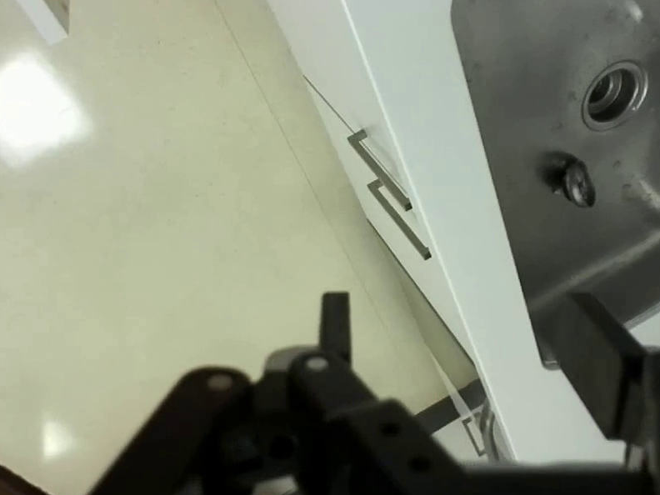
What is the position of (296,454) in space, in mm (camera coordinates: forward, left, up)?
(119, 7, -41)

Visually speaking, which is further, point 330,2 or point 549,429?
point 549,429

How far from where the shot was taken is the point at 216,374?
115mm

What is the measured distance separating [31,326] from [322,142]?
97.4 centimetres

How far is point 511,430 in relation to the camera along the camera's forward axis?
3.573 feet

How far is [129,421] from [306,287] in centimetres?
75.7

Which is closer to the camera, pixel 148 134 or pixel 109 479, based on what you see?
pixel 109 479

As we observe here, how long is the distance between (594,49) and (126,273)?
133.8cm

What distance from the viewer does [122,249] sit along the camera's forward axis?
1711mm

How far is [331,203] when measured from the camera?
72.29 inches

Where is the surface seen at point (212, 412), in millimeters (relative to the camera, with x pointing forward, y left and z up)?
(106, 20, -29)

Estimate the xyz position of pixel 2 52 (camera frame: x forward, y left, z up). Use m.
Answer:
(1.377, 0.720, 0.430)

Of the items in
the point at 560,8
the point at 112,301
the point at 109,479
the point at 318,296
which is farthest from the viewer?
the point at 318,296

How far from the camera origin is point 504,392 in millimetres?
1022

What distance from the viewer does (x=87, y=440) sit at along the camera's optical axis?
2056mm

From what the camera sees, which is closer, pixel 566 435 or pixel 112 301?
pixel 566 435

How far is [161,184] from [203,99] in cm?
26.0

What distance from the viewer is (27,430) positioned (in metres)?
1.952

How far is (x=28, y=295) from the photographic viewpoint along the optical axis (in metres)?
1.700

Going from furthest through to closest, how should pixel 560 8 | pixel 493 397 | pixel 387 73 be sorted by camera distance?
pixel 493 397
pixel 560 8
pixel 387 73

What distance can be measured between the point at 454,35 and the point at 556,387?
0.666 metres

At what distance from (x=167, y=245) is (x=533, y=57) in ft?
3.846

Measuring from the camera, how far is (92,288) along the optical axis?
5.733ft
